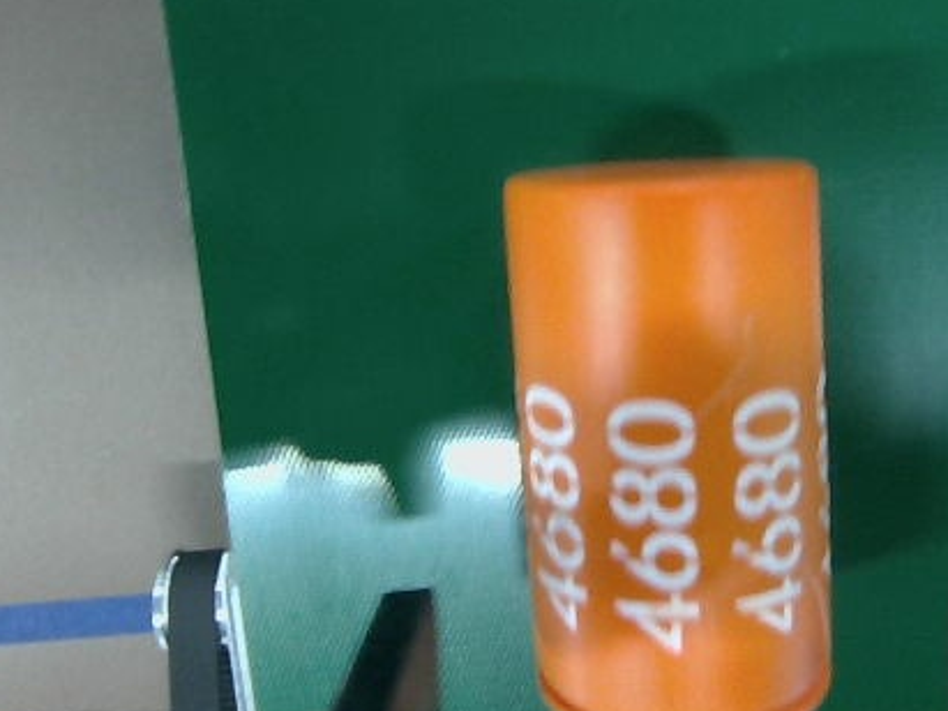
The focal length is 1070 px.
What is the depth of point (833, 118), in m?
0.173
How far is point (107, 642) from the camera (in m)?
0.260
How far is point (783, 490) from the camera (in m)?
0.147
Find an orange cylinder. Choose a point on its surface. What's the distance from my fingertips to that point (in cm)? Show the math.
Where the fingertips would meet: pixel (688, 630), depth ≈ 16.0 cm
Orange cylinder: pixel (663, 278), depth ≈ 13.9 cm
Forward = object depth - fingertip depth = 13.9 - 16.0 = -2.1 cm
Right of the fingertips ≈ -0.5 cm
Down from the fingertips ≈ -5.3 cm
Distance = √(forward² + right² + down²) = √((-2.1)² + (-0.5)² + (-5.3)²) = 5.7 cm
